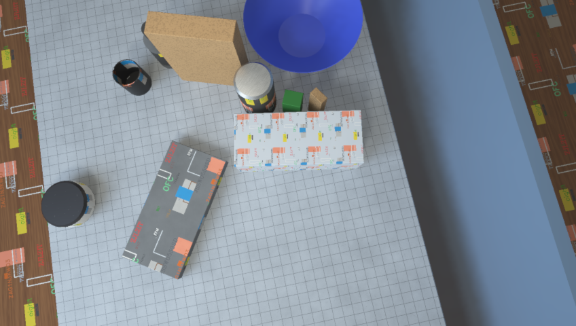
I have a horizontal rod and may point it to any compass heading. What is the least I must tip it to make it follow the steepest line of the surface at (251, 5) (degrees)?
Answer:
50
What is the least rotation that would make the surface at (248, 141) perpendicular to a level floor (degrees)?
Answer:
90
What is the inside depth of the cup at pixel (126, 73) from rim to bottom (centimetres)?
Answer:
5
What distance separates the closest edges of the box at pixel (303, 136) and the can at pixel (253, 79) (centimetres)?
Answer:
1
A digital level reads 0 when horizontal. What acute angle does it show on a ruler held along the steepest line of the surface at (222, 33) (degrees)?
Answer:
0
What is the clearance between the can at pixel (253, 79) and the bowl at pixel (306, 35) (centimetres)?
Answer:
2
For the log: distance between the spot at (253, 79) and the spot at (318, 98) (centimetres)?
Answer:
11
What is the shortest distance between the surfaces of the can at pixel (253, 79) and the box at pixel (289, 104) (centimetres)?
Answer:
2
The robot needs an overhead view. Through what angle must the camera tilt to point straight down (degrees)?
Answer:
9
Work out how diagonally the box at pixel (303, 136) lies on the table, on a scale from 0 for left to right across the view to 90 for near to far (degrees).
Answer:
2
